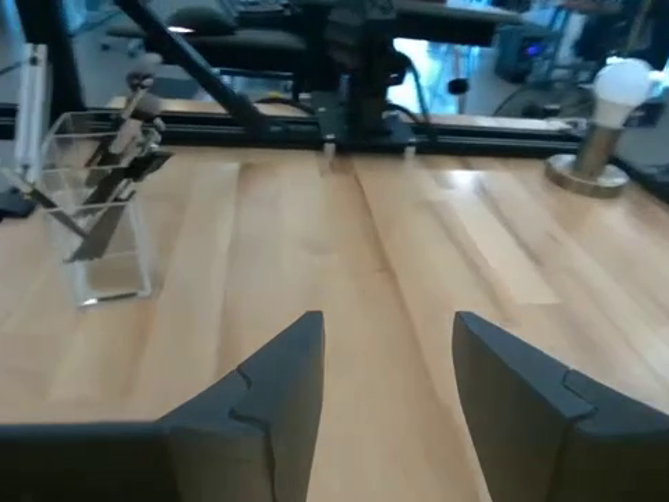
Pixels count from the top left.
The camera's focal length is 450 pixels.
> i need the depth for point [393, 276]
38.1 centimeters
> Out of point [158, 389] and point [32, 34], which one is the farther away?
point [32, 34]
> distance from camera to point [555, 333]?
33.8 centimeters
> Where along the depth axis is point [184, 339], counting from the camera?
30.6 centimeters
